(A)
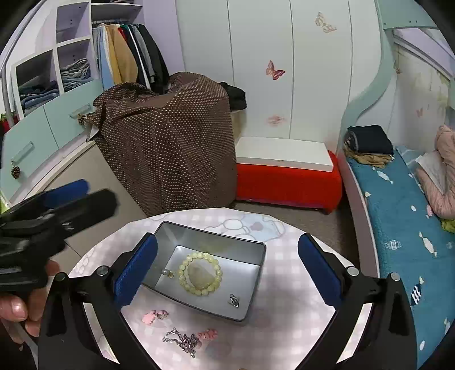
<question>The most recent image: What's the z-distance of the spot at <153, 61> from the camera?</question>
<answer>85.0 cm</answer>
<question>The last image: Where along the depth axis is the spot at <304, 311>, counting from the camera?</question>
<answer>16.9 cm</answer>
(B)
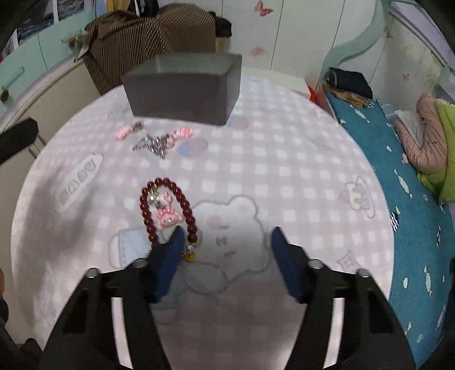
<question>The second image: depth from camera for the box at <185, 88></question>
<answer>16.9 cm</answer>
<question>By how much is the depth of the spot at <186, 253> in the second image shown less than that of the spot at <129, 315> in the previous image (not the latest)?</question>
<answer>5.2 cm</answer>
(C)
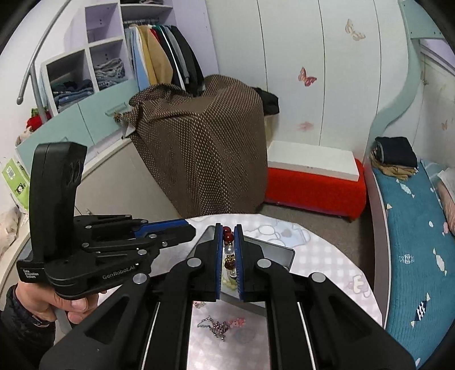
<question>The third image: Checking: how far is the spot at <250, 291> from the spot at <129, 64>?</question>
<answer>111.2 cm</answer>
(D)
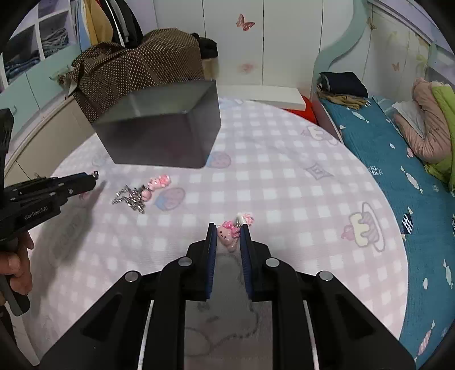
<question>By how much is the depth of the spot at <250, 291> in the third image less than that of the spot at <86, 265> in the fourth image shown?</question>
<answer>6.0 cm</answer>
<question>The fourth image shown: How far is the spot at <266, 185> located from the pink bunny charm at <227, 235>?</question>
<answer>6.3 cm</answer>
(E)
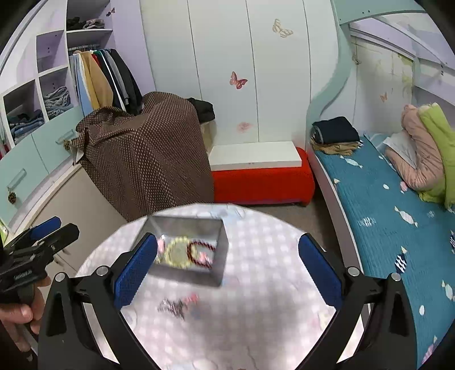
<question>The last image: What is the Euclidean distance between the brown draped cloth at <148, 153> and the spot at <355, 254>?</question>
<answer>89.7 cm</answer>
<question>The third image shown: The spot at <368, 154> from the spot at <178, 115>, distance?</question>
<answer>123.0 cm</answer>
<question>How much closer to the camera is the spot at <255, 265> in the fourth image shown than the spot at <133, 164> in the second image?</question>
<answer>9.8 cm</answer>
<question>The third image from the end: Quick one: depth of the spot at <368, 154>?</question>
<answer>93.5 cm</answer>
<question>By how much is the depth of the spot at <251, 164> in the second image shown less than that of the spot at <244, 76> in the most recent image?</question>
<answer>86.9 cm</answer>
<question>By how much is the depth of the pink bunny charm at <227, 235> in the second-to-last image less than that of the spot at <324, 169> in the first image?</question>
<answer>79.9 cm</answer>
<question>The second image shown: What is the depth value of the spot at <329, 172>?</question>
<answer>17.3 cm</answer>
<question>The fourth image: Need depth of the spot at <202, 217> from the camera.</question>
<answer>15.2 cm</answer>
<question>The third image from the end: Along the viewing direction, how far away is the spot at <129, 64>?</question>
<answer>69.6 cm</answer>
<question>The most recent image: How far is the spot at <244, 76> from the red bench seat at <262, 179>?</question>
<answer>72.3 cm</answer>
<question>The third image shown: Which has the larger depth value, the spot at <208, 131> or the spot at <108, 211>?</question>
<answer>the spot at <108, 211></answer>
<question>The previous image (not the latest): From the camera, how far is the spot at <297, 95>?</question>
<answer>100.2 cm</answer>
